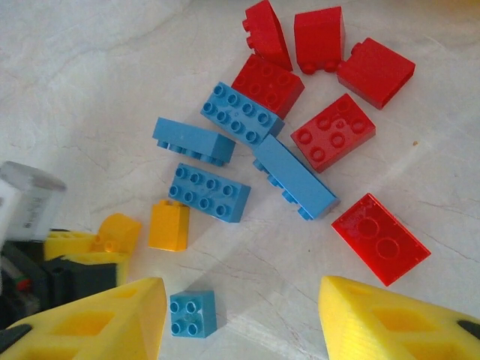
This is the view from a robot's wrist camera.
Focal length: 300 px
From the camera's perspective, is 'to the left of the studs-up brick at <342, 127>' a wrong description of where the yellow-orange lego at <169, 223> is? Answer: No
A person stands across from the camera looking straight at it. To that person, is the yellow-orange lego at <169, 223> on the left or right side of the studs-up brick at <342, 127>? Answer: Right
